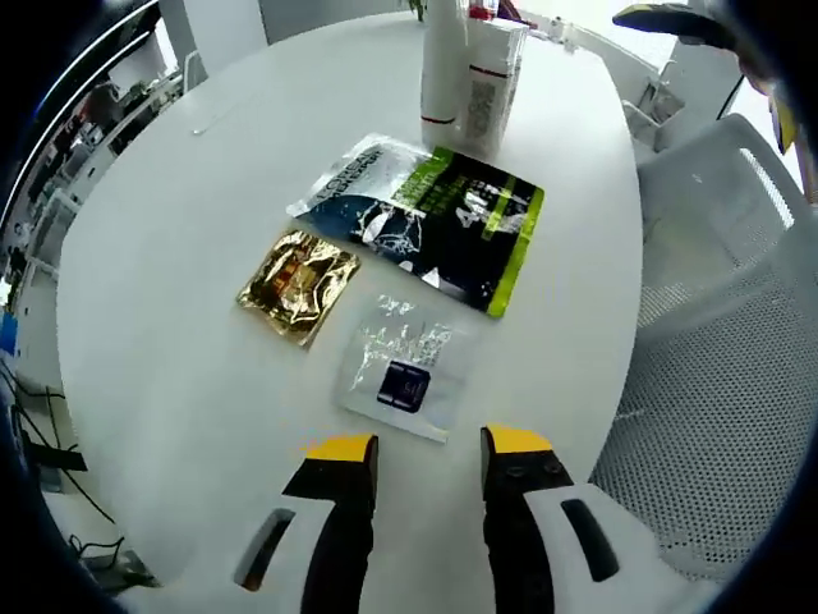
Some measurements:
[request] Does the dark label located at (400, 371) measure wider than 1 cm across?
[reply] yep
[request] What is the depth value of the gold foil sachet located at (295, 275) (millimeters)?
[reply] Looks like 155 mm.
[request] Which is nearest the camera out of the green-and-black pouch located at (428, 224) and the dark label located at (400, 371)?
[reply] That would be the dark label.
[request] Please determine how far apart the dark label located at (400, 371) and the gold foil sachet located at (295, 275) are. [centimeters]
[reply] About 8.6 cm.
